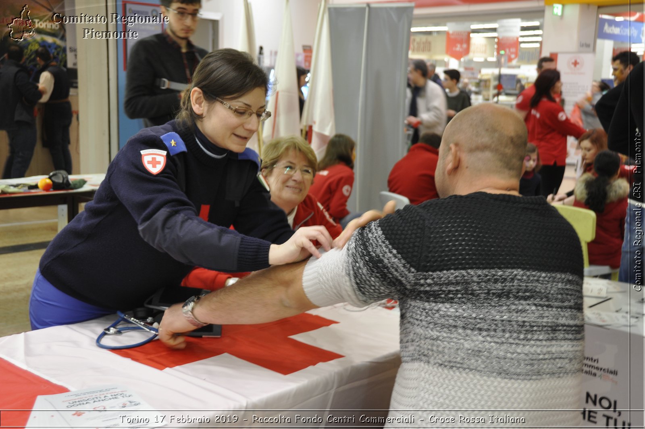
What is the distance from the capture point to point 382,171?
5.20m

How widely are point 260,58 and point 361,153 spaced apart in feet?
9.86

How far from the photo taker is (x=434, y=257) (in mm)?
1107

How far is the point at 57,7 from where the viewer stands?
9.48 ft

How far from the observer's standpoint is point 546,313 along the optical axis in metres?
1.13

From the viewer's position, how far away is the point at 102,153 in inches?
142

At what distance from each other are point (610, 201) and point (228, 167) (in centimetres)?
283

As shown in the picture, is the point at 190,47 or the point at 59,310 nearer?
the point at 59,310

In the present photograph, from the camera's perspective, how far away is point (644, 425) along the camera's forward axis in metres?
2.20

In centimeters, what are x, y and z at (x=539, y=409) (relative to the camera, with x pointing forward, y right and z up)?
(112, 42, -38)

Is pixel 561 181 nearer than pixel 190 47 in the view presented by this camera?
No

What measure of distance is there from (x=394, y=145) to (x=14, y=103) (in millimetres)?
3158

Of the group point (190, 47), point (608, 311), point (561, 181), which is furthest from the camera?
point (561, 181)

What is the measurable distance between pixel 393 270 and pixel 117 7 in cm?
302

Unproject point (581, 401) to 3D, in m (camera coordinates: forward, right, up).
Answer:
(2.40, 1.08, -0.78)

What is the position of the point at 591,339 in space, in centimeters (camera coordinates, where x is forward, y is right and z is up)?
(231, 107, -50)

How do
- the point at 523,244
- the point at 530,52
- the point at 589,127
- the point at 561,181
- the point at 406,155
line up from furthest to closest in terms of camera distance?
1. the point at 530,52
2. the point at 589,127
3. the point at 561,181
4. the point at 406,155
5. the point at 523,244

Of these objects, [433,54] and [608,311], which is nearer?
[608,311]

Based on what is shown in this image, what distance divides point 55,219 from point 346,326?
79.0 inches

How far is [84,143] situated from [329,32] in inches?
91.5

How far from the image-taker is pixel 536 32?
8.98 m

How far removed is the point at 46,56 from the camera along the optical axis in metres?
2.96

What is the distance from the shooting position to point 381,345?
1631mm
